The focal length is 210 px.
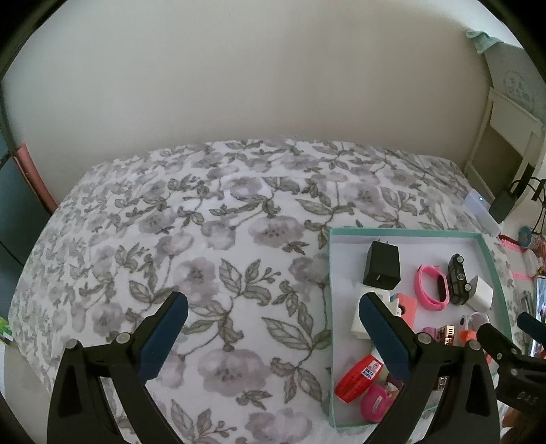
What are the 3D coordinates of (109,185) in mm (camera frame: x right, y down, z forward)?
(-459, -138, 448)

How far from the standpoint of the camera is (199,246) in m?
0.294

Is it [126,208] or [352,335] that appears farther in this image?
[126,208]

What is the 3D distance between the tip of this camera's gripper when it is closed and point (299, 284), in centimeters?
12.4

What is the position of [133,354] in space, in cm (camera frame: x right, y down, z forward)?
(-5.2, 4.5, 5.6)

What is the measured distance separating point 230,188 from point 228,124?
0.804 ft

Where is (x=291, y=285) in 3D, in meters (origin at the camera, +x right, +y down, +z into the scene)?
(0.023, 0.061, 0.248)

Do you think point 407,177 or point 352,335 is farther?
point 407,177

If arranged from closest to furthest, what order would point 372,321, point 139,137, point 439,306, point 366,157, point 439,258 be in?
1. point 372,321
2. point 439,306
3. point 439,258
4. point 366,157
5. point 139,137

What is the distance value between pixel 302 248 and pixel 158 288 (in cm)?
20.7

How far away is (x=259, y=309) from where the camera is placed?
0.232m

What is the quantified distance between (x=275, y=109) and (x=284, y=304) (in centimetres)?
44.1

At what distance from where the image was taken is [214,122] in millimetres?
484

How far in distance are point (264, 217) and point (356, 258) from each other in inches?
5.75

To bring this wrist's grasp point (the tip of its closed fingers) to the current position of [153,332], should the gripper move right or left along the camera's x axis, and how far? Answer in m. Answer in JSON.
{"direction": "left", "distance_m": 0.049}

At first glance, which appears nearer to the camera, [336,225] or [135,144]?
[336,225]

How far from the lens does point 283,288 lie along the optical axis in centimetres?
24.6

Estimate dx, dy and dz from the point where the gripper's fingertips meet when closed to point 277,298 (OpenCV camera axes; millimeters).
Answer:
(6, 40, 108)

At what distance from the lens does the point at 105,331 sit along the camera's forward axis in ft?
0.686

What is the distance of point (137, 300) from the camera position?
24.3cm

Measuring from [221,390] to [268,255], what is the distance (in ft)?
0.587

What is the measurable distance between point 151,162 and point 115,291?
0.383 m

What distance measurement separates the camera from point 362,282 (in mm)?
237

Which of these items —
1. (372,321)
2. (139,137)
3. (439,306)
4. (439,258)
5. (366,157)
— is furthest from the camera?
(139,137)

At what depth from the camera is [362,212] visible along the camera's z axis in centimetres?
31.1

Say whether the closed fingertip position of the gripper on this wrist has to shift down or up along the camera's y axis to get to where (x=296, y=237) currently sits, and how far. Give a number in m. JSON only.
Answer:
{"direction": "up", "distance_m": 0.030}

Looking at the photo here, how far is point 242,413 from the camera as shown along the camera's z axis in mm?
156
